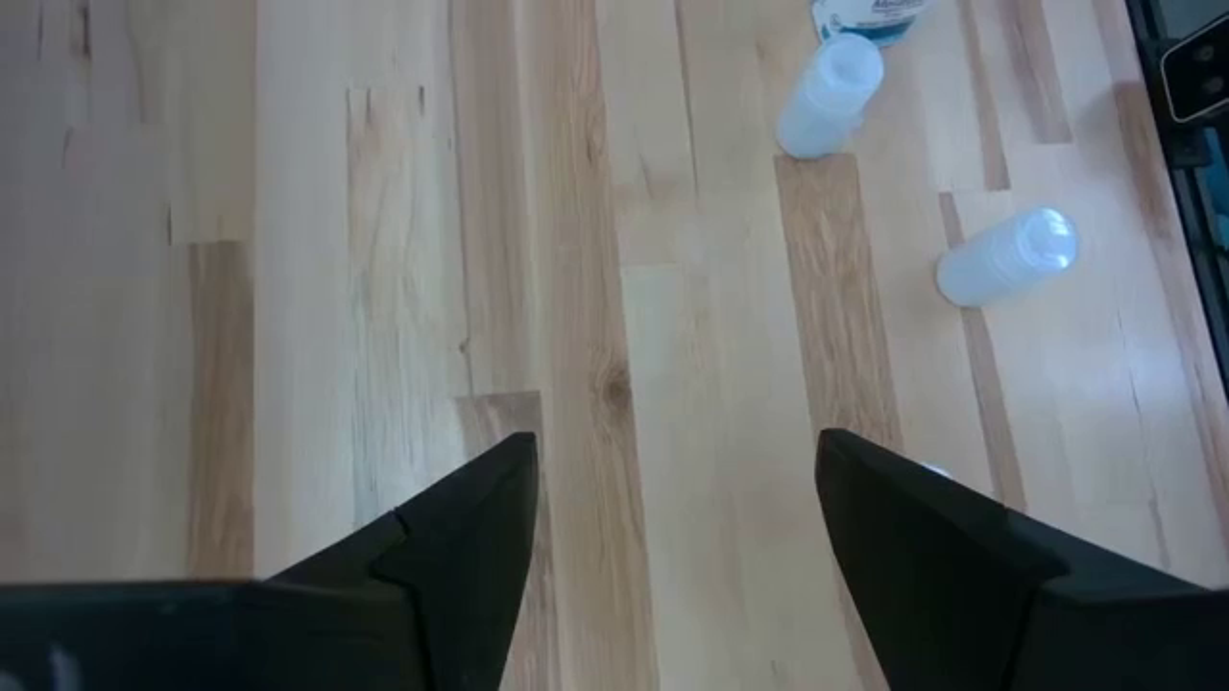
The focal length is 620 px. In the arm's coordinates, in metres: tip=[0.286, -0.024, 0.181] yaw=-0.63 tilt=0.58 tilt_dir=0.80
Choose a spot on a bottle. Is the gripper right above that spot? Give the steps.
Bottle: at (1026, 250)
Spot straight below the gripper: (606, 481)
Offset right in the picture ≈ 0.180 m
Offset up in the picture ≈ 0.098 m
Picture right, in the arm's axes = (cos(yaw), sin(yaw)) = (cos(-0.63), sin(-0.63)) = (0.808, -0.589)
Picture up, in the arm's axes = (-sin(yaw), cos(yaw)) = (0.589, 0.808)
Move = offset right × picture right + offset up × picture up = 0.180 × (0.808, -0.589) + 0.098 × (0.589, 0.808) = (0.203, -0.027) m
Target = tip + move = (0.286, -0.024) + (0.203, -0.027) = (0.489, -0.051) m
Distance to move = √(0.203² + (-0.027)²) = 0.205 m
Lined up (within 0.02 m)? 0.205 ≥ 0.02, so no
